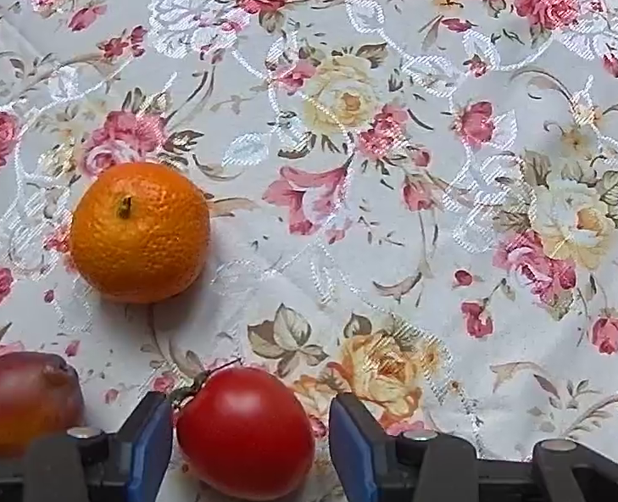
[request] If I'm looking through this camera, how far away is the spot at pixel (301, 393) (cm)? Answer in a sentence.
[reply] Along the camera's viewing axis, the spot at pixel (301, 393) is 17.5 cm out.
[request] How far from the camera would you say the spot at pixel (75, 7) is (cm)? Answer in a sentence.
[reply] In this image, the depth of the spot at pixel (75, 7) is roughly 21.5 cm.
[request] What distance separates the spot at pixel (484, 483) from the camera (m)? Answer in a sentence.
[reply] Looking through the camera, the spot at pixel (484, 483) is about 0.087 m away.
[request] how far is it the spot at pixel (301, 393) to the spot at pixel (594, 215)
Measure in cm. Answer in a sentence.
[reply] Taking depth into account, the spot at pixel (301, 393) and the spot at pixel (594, 215) are 10.8 cm apart.
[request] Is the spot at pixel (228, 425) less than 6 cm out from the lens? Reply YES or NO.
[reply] NO
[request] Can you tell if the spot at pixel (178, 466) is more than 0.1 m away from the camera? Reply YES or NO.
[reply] YES
